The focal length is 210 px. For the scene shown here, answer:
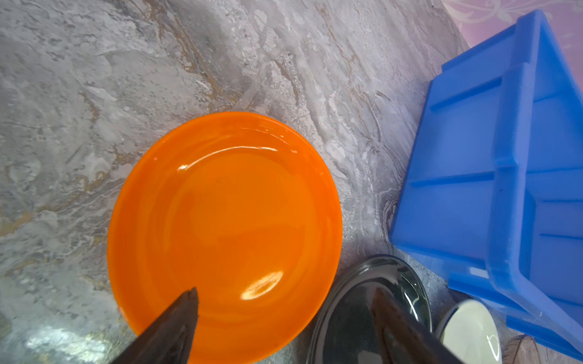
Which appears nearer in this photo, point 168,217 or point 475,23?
point 168,217

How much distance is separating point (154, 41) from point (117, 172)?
8.3cm

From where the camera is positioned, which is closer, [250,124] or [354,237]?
[250,124]

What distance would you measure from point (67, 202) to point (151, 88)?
0.250 ft

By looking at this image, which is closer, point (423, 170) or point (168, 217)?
point (168, 217)

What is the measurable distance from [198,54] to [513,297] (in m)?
0.263

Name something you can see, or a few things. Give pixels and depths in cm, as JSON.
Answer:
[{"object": "black plate", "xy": [346, 321], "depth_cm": 18.0}, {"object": "orange plate", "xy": [224, 221], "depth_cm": 14.0}]

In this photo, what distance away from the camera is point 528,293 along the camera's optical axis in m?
0.141

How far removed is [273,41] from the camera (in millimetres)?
179

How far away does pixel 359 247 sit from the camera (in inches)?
8.17

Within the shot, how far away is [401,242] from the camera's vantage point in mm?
209

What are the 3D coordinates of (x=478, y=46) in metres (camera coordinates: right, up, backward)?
(0.204, 0.139, -0.237)

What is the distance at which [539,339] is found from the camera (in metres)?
0.279

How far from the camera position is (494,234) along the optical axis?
144mm

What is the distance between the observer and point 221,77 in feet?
0.513

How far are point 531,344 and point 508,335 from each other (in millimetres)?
84

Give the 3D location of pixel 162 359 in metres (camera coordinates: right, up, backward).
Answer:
(-0.043, -0.055, -0.070)

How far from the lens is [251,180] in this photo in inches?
5.88
